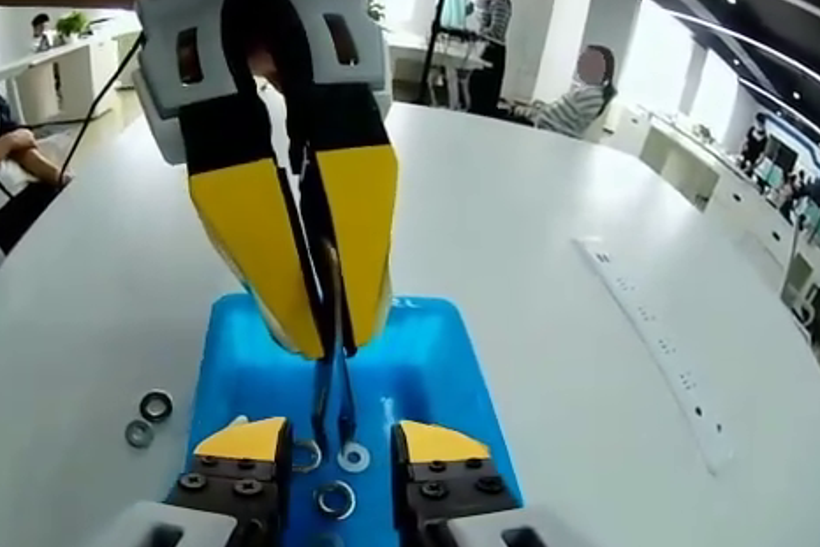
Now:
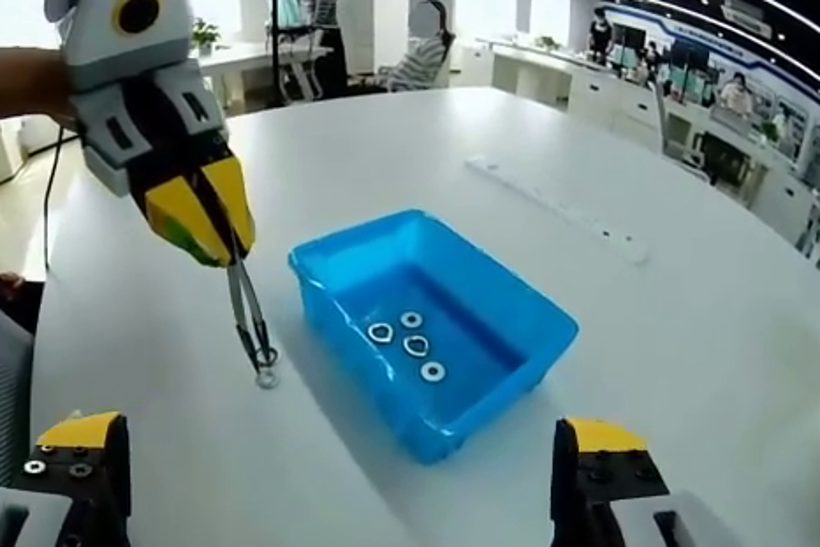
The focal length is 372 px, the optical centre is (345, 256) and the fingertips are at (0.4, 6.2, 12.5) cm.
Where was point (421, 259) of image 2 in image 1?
[427, 366]
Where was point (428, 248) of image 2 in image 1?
[437, 357]
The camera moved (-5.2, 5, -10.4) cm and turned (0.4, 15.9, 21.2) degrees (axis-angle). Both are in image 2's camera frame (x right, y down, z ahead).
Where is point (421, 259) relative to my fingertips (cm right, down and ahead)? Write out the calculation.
Same point in image 1: (427, 366)
Lens distortion: small
Without the rotation = (427, 366) rotated by (-0.4, -15.9, -21.2) degrees = (358, 348)
Parallax in y = 348 − 259 = 89 px
Pixels from centre = 348 − 256 = 92 px
Depth = (focal length × move down − pixels from centre × move ahead) ÷ parallax = (372 × 5 − 92 × (-10.4)) ÷ 89 = (1860 − (-956.8)) ÷ 89 = 2816.8 ÷ 89 = 31.6 cm
Right of the camera = (x − centre x) × depth ÷ focal length = (421 − 345) × 31.6 ÷ 372 = 6.5 cm
Down from the camera = (y − centre y) × depth ÷ focal length = (259 − 256) × 31.6 ÷ 372 = 0.3 cm
From the fingertips = (right, down, depth) − fingertips = (6.5, 0.3, 31.6) − (0.4, 6.2, 12.5) = (6.1, -5.9, 19.1) cm
Is that point where the fingertips would close? no
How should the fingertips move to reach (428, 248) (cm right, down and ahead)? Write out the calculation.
Same point in image 1: (437, 357)
Lens distortion: small
Without the rotation = (437, 357) rotated by (-0.4, -15.9, -21.2) degrees = (364, 335)
Parallax in y = 335 − 248 = 87 px
Pixels from centre = 335 − 256 = 79 px
Depth = (focal length × move down − pixels from centre × move ahead) ÷ parallax = (372 × 5 − 79 × (-10.4)) ÷ 87 = (1860 − (-821.6)) ÷ 87 = 2681.6 ÷ 87 = 30.8 cm
Right of the camera = (x − centre x) × depth ÷ focal length = (428 − 345) × 30.8 ÷ 372 = 6.9 cm
Down from the camera = (y − centre y) × depth ÷ focal length = (248 − 256) × 30.8 ÷ 372 = -0.7 cm
From the fingertips = (right, down, depth) − fingertips = (6.9, -0.7, 30.8) − (0.4, 6.2, 12.5) = (6.5, -6.9, 18.3) cm
Is that point where the fingertips would close? no
